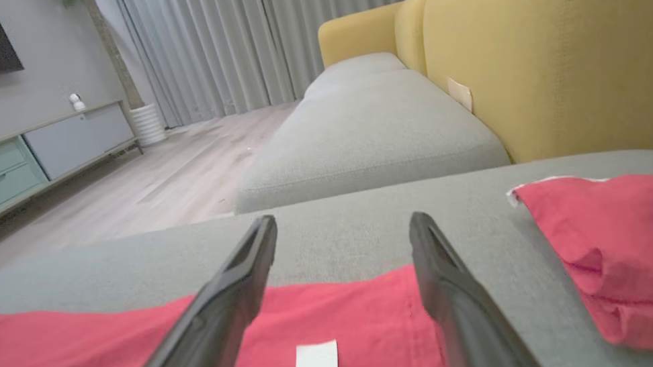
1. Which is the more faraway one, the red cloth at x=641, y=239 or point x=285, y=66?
point x=285, y=66
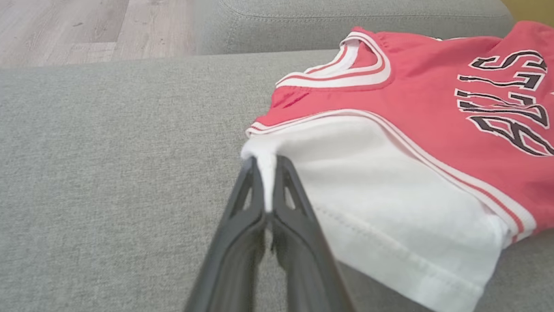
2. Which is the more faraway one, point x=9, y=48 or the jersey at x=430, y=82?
point x=9, y=48
